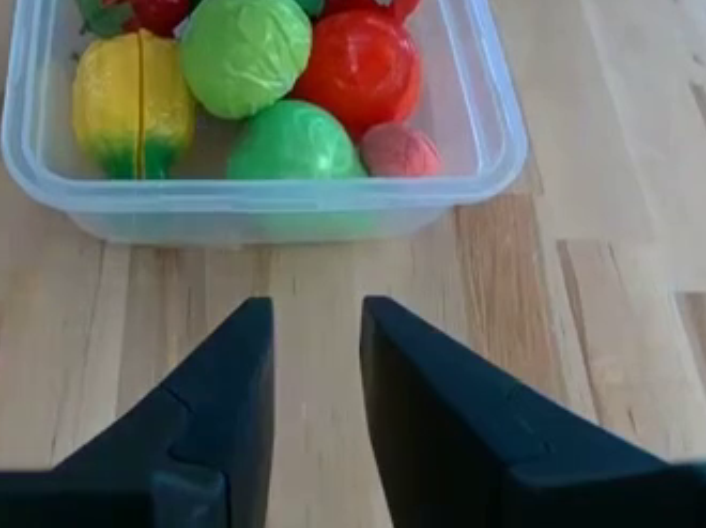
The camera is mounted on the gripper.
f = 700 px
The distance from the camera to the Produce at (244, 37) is 24 centimeters.
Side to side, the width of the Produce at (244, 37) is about 5 centimeters.
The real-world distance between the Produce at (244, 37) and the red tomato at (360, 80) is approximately 5 centimeters.
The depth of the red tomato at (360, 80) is 27 centimeters.
